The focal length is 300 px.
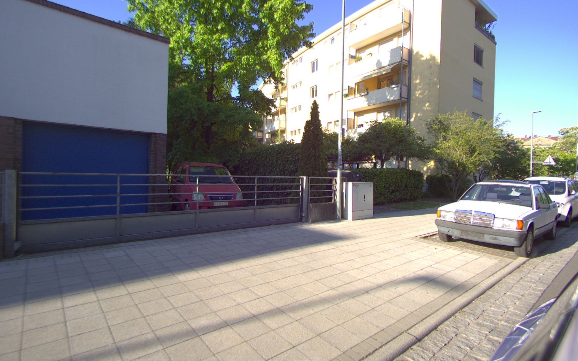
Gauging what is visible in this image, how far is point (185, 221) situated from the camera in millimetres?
6290

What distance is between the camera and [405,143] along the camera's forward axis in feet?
44.4

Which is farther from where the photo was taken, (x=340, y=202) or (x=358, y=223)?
(x=340, y=202)

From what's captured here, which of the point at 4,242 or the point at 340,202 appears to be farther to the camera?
the point at 340,202

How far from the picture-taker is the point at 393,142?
548 inches

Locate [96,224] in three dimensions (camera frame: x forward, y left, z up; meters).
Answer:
(5.28, 3.32, -0.80)

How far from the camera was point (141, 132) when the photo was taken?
8419 millimetres

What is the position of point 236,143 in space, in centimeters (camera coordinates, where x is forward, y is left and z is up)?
(1370, 223, 147)

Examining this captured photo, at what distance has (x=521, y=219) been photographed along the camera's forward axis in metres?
5.56

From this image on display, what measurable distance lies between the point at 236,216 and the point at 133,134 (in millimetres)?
3886

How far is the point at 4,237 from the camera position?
4278 mm

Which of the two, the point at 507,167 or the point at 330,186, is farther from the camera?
the point at 507,167

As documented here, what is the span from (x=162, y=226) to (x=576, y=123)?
347 ft

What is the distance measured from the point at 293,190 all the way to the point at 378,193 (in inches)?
207

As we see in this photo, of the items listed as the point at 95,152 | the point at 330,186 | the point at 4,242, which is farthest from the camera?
the point at 330,186

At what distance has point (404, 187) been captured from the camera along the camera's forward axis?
1398cm

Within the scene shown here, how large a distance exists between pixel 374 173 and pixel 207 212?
8.68 metres

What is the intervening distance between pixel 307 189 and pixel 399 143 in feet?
23.2

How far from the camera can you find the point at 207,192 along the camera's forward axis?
8.12 m

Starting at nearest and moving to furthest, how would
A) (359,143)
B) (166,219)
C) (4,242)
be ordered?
(4,242)
(166,219)
(359,143)

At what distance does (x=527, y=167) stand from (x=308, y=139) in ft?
84.6

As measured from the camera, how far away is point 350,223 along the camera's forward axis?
7.97 m

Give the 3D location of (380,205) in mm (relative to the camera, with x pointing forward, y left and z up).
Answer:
(12582, -4025, -1151)
